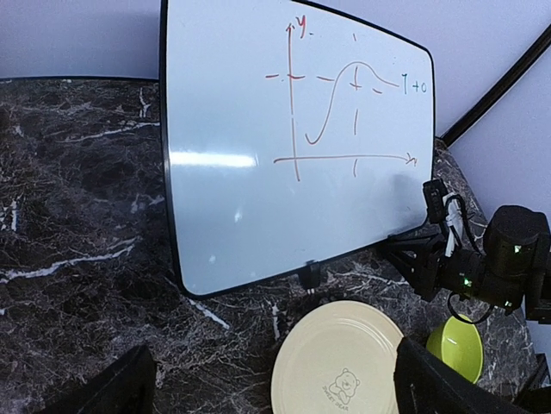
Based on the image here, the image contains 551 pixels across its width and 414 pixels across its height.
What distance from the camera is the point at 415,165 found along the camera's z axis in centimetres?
40.6

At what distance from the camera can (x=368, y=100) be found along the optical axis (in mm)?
330

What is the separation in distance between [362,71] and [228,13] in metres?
0.174

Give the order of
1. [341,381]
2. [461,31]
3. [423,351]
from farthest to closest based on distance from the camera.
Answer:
1. [461,31]
2. [341,381]
3. [423,351]

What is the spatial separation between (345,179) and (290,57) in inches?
5.96

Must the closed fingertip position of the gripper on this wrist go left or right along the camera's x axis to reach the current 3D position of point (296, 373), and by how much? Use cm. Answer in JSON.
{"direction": "right", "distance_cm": 2.7}

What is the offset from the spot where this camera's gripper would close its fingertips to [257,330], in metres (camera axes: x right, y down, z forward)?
(-0.013, 0.076, 0.203)

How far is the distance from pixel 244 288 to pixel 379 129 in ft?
0.826

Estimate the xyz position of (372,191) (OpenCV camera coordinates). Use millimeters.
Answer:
(135, -21, 365)

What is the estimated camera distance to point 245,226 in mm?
279

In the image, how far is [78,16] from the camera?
31.3cm

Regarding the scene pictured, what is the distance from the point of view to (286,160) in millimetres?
289

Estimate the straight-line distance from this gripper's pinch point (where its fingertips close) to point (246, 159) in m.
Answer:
0.201

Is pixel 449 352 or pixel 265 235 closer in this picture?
pixel 265 235

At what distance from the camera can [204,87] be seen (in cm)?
23.2

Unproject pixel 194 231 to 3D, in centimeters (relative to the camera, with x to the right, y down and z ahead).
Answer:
(-6.4, 2.0, 25.2)

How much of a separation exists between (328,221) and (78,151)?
1.057ft

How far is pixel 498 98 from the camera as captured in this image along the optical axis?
0.650 metres

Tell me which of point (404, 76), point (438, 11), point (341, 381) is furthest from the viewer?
point (438, 11)

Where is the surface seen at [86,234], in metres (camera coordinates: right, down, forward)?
(-0.195, 0.028, 0.275)

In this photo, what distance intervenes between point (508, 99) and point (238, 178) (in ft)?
2.837

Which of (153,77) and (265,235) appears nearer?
(265,235)

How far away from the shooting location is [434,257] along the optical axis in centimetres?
30.6

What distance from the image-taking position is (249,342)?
28.6 centimetres

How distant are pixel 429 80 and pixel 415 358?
1.458 ft

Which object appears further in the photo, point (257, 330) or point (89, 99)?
point (89, 99)

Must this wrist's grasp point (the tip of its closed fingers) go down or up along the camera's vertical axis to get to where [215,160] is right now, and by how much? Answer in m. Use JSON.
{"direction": "up", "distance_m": 0.095}
